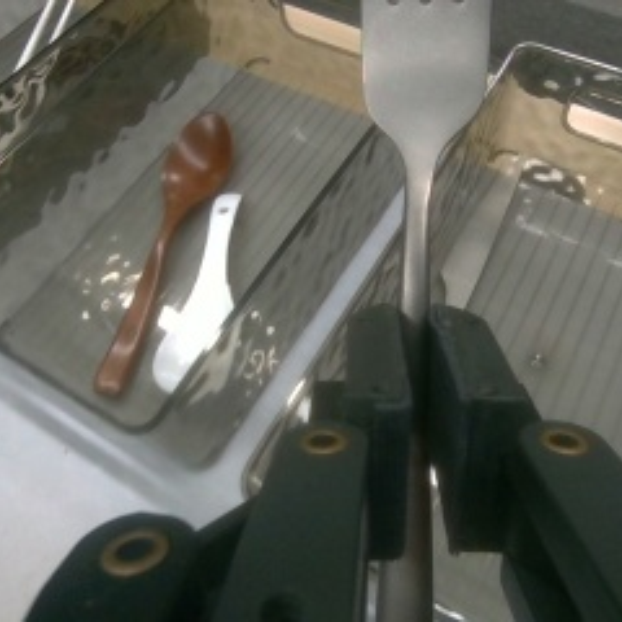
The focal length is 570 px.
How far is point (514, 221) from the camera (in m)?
0.327
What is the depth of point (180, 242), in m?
0.329
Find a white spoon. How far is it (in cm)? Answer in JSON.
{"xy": [195, 304], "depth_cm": 29.5}
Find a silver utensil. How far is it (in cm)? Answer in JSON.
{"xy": [426, 84], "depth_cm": 9.1}
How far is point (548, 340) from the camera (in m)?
0.293
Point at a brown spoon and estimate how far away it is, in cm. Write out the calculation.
Position in the image: (167, 234)
Endpoints: (100, 391), (219, 115)
Apparent size = sqrt((219 - 100)^2 + (391 - 115)^2) = 301 px
True size: about 17.5 cm
Depth = focal length * true size / apparent size = 570 * 17.5 / 301 = 33.1 cm
